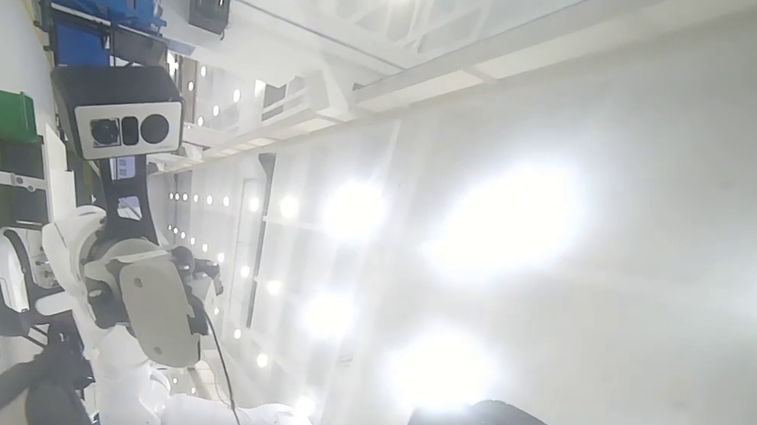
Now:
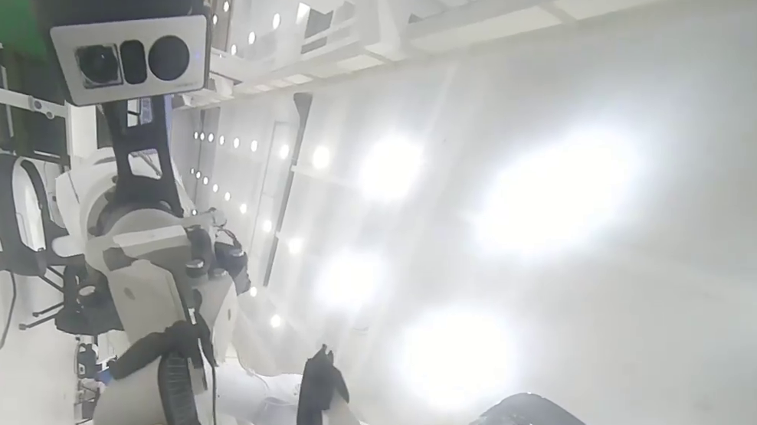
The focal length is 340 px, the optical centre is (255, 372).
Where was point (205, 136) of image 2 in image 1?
[180, 196]
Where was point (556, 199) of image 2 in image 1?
[504, 227]
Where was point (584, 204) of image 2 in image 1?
[530, 229]
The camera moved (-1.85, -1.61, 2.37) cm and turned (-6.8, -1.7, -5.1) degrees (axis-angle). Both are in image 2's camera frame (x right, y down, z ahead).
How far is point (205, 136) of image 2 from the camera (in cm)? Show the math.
Same point in image 1: (180, 196)
Lens distortion: small
Corrected for the turn = (180, 196) rotated by (6.8, 1.7, 5.1) degrees = (204, 136)
Shift in x = 204 - 205 = -1 px, too small to triangulate
Estimated depth ≈ 678.0 cm
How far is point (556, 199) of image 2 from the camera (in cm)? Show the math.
Same point in image 1: (504, 227)
Lens distortion: small
Corrected for the turn = (504, 227) rotated by (6.8, 1.7, 5.1) degrees = (550, 198)
Shift in x = 550 - 556 = -6 px, too small to triangulate
Estimated depth ≈ 187.1 cm
